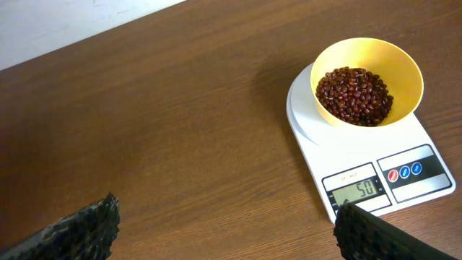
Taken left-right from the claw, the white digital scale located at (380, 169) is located 188 millimeters right.
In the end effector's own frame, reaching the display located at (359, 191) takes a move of 161 millimeters right, 123 millimeters down and 157 millimeters forward.
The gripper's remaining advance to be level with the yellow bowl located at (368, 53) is 239 millimeters.
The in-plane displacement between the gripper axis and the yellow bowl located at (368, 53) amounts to 175 millimeters right and 29 millimeters up.
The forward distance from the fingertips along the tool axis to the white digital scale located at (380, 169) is 171 millimeters.
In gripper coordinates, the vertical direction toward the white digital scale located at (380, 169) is down.
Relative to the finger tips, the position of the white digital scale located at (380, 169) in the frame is higher.
